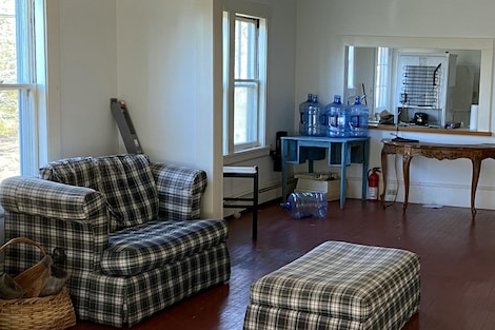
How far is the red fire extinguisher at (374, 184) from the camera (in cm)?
878.9
